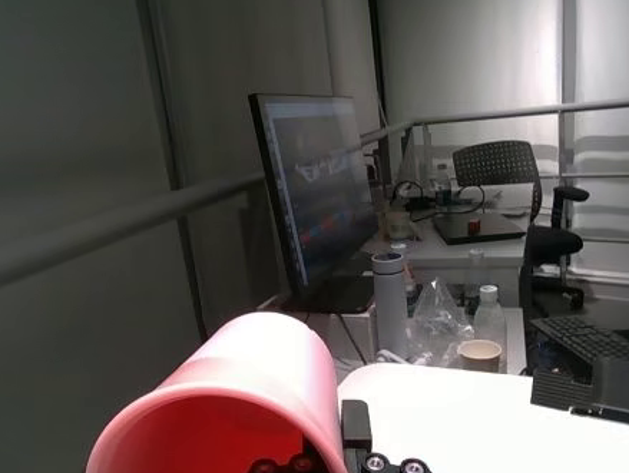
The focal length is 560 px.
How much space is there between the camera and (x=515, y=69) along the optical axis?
9.516 ft

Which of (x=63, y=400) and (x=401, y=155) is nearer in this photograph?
(x=63, y=400)

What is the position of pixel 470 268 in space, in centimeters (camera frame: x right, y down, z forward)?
(39.8, 8.3, 143.5)

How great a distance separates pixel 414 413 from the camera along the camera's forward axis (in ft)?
2.137

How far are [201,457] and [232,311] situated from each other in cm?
143.1

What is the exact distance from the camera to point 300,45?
2.189 m

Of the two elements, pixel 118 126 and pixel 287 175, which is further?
pixel 118 126

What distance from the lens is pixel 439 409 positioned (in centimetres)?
65.2

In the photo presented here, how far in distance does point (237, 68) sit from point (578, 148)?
1977 mm

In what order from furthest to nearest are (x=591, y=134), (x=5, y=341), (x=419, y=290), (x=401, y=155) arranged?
1. (x=401, y=155)
2. (x=591, y=134)
3. (x=419, y=290)
4. (x=5, y=341)

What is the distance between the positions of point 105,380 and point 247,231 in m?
0.449

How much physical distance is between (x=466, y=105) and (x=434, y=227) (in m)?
1.452

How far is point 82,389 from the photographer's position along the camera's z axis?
1.031 metres

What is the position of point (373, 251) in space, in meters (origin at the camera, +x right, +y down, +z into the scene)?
(0.160, 0.042, 1.540)

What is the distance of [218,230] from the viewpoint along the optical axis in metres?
1.541

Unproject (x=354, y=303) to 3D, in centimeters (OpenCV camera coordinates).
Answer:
(8.8, 14.7, 122.9)

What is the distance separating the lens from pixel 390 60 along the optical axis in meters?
3.195

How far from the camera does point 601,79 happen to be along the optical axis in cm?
272.8

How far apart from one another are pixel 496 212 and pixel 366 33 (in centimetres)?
148.0

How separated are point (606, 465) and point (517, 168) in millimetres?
2393

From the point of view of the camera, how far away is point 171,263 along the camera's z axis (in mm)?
1322

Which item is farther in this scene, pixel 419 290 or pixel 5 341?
pixel 419 290

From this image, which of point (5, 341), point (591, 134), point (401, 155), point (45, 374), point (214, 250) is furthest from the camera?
point (401, 155)
